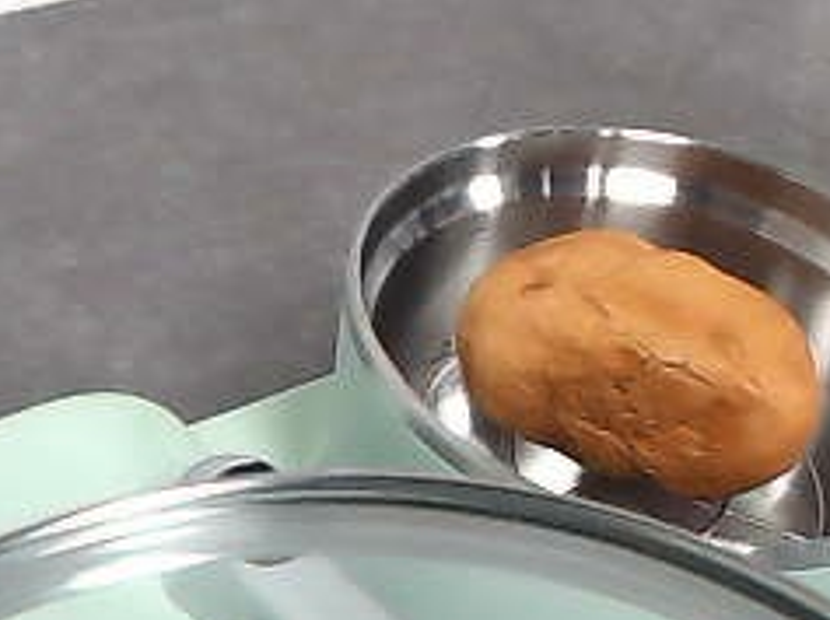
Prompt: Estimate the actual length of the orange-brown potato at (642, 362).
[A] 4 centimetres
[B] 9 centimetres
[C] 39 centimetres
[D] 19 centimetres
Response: [B] 9 centimetres

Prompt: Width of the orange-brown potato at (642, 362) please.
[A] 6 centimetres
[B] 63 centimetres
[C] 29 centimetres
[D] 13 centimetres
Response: [A] 6 centimetres

